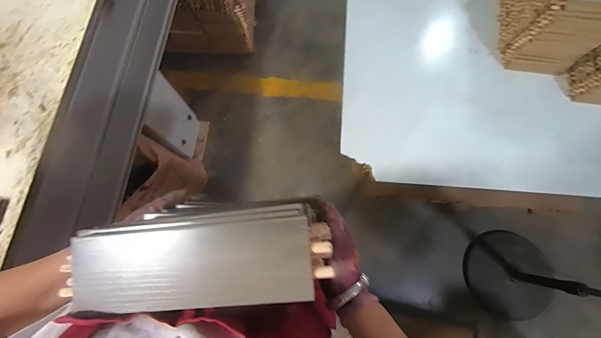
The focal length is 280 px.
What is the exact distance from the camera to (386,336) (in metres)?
0.305

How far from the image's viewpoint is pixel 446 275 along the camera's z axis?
1296 millimetres

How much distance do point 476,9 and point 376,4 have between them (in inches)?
16.21

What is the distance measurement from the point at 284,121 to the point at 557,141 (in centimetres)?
116.9

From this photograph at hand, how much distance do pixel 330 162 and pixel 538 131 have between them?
81.3 cm

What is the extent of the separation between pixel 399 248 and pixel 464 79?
83.0 centimetres

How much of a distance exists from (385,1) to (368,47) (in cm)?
26.7

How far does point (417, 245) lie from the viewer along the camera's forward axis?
138.2cm

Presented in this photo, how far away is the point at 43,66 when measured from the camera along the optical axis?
0.619m

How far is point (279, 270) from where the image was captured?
0.224 meters

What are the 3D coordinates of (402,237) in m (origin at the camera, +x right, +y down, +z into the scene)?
(0.522, 0.352, 1.423)

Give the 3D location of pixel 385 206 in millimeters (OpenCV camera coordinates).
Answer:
(462, 204, 1510)

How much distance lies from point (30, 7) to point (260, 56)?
3.527 ft

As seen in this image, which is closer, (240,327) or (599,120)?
(240,327)

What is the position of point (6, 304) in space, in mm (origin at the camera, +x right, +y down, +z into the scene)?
(-312, 144, 294)

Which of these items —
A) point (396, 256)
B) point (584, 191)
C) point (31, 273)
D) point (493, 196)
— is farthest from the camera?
point (396, 256)

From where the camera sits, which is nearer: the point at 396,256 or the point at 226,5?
the point at 226,5

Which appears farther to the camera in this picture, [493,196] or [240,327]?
[493,196]

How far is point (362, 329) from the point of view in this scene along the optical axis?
319 millimetres

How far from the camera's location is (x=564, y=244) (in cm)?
129.1

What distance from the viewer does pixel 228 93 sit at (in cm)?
156.1

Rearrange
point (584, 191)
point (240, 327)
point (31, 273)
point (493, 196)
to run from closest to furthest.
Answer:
point (240, 327) < point (31, 273) < point (584, 191) < point (493, 196)

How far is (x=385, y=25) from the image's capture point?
3.884 ft
